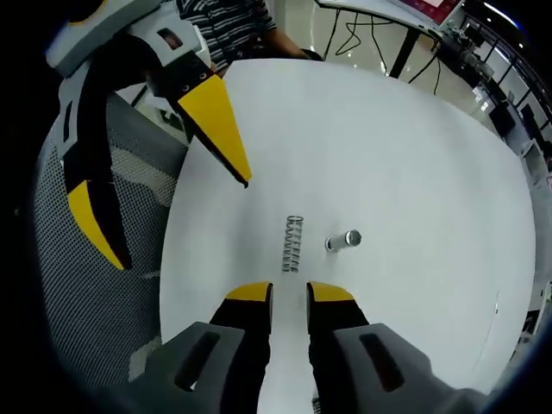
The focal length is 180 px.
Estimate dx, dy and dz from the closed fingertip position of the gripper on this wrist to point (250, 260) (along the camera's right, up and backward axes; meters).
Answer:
(-0.035, 0.009, -0.042)

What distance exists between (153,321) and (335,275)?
0.242m

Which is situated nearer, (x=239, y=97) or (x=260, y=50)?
(x=239, y=97)

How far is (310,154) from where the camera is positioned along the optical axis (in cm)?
20.1

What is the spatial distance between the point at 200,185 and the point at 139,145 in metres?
0.091

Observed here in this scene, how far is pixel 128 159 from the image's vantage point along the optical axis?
14.2cm

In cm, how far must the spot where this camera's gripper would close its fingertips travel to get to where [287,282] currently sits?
3.7

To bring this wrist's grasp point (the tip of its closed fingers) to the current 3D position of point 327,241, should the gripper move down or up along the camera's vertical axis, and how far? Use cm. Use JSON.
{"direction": "up", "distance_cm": 2.7}

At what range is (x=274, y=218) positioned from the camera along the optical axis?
180 millimetres

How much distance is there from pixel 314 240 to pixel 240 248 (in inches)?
2.85

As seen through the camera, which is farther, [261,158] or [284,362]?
[261,158]

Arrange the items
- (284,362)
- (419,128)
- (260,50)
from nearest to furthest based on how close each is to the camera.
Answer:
(284,362), (419,128), (260,50)

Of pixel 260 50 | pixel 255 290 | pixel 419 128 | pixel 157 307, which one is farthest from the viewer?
pixel 260 50

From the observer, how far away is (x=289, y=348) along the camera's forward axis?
0.455 ft

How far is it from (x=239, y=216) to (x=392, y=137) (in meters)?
0.226

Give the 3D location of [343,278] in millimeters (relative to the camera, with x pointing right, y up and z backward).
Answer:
(59, -70, -160)

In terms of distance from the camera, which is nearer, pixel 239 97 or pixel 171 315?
pixel 171 315

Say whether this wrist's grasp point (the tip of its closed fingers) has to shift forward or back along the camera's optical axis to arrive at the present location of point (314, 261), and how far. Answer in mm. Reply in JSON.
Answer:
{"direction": "forward", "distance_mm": 41}

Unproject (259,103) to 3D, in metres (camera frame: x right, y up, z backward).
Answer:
(-0.033, 0.144, -0.228)

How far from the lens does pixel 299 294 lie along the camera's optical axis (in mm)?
157

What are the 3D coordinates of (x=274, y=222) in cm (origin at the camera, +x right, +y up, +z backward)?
(-0.8, -1.6, -17.9)

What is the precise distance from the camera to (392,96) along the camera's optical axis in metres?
0.237

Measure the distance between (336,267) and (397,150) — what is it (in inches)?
6.80

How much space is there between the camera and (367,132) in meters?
0.211

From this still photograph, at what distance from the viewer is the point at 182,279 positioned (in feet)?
0.530

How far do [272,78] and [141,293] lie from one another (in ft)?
1.215

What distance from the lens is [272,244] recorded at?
17.2 cm
